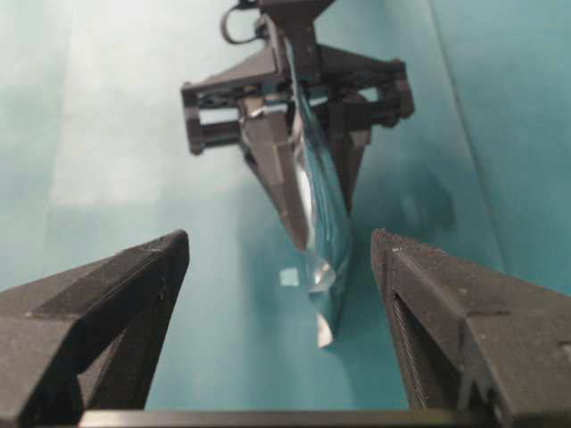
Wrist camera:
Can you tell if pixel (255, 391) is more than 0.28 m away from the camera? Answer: Yes.
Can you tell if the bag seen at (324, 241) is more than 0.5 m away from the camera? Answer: No.
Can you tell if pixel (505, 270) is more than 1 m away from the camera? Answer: No.
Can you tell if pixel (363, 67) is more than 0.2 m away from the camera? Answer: Yes.
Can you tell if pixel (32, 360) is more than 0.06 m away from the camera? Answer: Yes.
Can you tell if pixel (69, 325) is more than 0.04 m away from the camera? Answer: Yes.
